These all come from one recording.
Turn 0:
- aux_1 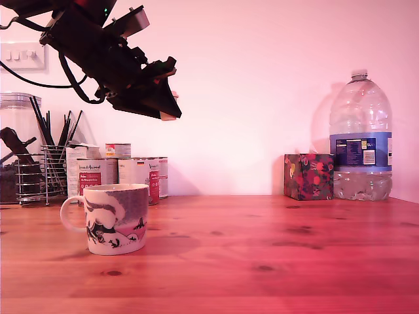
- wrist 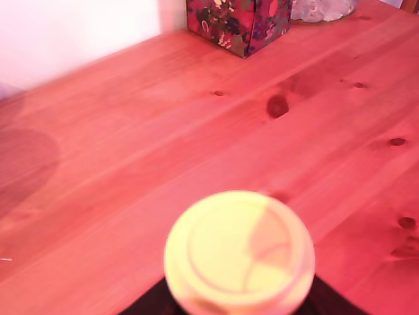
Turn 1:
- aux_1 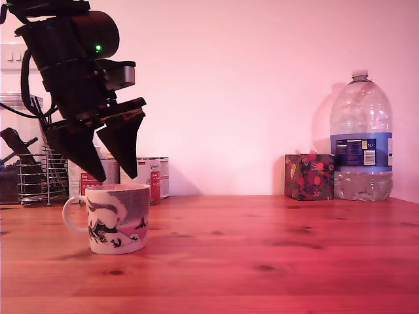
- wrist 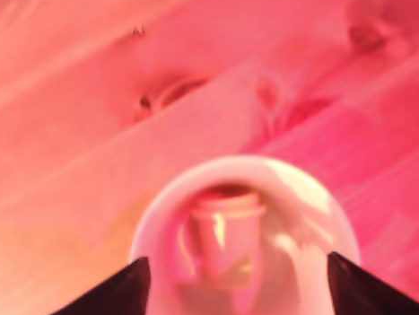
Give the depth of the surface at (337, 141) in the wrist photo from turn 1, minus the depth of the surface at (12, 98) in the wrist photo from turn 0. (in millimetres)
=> -283 millimetres
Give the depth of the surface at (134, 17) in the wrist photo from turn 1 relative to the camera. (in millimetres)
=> 240 millimetres
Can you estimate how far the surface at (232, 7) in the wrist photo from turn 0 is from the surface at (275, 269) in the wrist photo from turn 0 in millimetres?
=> 497 millimetres
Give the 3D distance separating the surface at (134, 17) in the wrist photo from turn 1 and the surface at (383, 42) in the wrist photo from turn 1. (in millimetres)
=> 147 millimetres
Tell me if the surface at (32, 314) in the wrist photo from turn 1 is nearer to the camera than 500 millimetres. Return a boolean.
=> true
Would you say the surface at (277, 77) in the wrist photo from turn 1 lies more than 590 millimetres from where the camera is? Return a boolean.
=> false
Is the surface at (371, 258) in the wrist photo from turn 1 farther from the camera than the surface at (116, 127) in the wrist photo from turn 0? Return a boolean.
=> false
